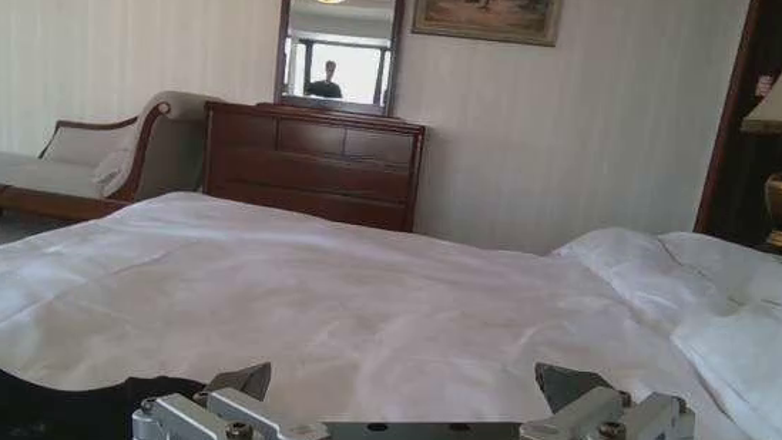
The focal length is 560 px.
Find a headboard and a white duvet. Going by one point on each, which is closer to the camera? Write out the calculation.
Headboard: at (329, 164), depth ~ 287.6 cm
White duvet: at (389, 326), depth ~ 71.8 cm
Compare the depths: 71.8 < 287.6
Closer to the camera: white duvet
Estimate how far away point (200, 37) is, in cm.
332.3
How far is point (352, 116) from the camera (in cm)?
282.7
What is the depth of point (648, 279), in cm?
100.8
